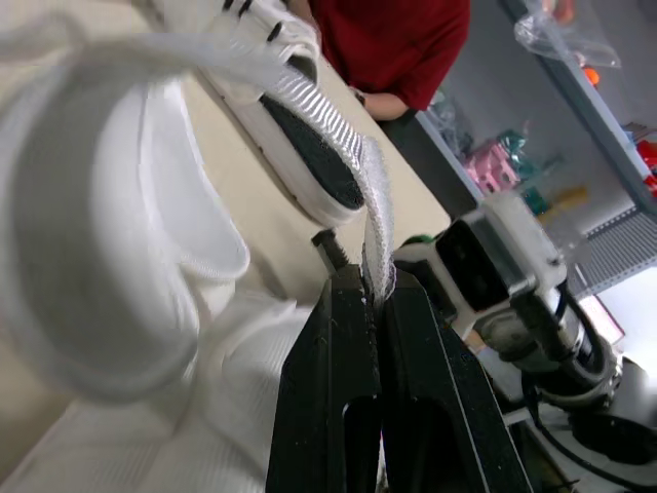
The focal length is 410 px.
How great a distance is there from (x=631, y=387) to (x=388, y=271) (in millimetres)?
324

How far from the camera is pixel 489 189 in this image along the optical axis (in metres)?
1.503

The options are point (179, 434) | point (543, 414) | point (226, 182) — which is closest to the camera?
point (179, 434)

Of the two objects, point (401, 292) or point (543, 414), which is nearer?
point (401, 292)

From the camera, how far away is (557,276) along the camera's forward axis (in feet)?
0.565

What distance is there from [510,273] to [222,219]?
0.399 ft

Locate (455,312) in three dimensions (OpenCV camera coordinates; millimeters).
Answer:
(63, 34, 205)

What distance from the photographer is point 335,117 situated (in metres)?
0.078

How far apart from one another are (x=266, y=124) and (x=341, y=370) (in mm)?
266

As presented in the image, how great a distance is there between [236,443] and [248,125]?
0.253 metres

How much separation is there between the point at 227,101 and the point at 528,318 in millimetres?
248

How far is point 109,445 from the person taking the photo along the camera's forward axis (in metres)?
0.097

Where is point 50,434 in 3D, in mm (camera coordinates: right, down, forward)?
(-72, 49, 103)

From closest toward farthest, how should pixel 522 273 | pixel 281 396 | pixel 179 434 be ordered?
1. pixel 281 396
2. pixel 179 434
3. pixel 522 273

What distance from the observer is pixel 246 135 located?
0.993 ft

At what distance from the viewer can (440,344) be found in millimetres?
66

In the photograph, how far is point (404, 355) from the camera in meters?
0.064

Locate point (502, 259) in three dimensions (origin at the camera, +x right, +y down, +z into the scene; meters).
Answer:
(0.075, 0.005, 0.175)

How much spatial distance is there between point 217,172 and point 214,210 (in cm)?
11.1

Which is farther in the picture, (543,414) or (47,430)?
(543,414)

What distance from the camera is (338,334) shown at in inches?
2.61

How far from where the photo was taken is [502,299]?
6.98 inches

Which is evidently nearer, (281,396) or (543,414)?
(281,396)
